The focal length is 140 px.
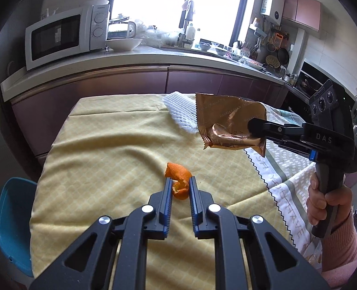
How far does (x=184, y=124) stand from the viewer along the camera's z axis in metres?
0.255

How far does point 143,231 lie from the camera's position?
6.3 centimetres

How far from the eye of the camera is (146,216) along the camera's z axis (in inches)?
2.89

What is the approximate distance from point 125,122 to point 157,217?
0.700 ft

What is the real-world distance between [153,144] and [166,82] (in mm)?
447

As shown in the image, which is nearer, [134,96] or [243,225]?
[243,225]

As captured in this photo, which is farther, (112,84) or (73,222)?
(112,84)

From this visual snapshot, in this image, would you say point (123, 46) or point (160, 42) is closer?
point (123, 46)

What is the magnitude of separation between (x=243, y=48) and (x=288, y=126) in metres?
1.602

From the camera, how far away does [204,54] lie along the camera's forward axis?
3.365 ft

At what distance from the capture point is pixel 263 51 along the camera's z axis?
1.323m

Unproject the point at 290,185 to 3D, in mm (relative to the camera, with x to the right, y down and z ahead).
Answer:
(218, 80, 203)

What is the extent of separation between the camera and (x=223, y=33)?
1181mm

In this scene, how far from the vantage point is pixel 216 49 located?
1.033 m

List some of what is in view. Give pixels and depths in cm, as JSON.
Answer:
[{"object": "bench", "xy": [104, 157], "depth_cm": 18.8}]

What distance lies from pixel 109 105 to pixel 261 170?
0.344 metres

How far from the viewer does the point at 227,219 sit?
6.8 centimetres

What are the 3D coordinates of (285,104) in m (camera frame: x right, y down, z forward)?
(1.236, -0.477, 1.241)
